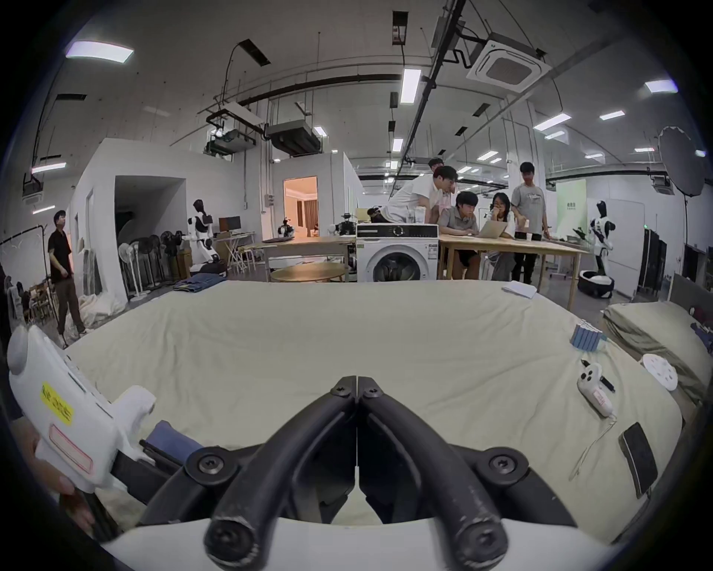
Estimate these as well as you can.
1. What's the distance to the point at (362, 341) from the camera position? A rough figure will do.
Around 0.5 metres
2. Compare the point at (518, 145) with the point at (494, 134): which one is closer to the camera?
The point at (518, 145)
3. The point at (518, 145) and the point at (374, 312): distance? A rough figure will do.
Around 7.3 metres
4. The point at (188, 373) and the point at (230, 226): distance? A rough figure will do.
Around 5.5 metres
5. how much behind the point at (188, 373) is the point at (230, 226)
A rough figure will do.
Around 4.4 metres
6. What's the as-the-crow-flies distance from the point at (494, 134) to the point at (362, 341)? A rough figure will do.
Around 8.4 metres
